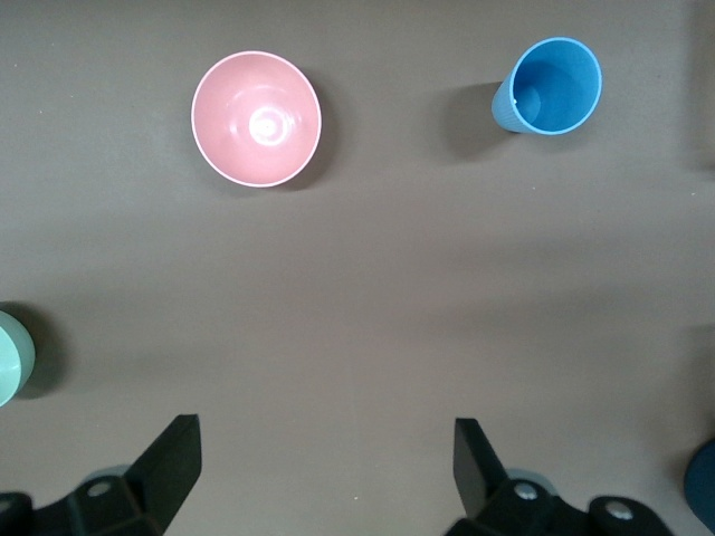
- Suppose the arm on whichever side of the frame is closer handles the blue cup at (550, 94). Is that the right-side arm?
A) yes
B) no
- A
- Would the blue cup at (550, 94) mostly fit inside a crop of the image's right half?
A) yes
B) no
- A
